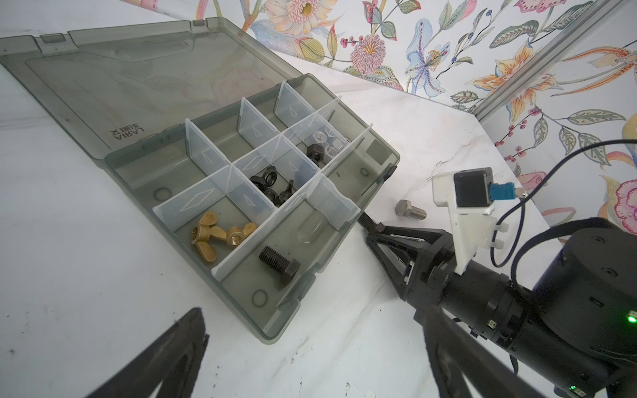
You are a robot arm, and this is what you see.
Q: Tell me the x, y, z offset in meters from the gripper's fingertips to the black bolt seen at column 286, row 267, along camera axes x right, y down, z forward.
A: (-0.029, 0.019, 0.129)
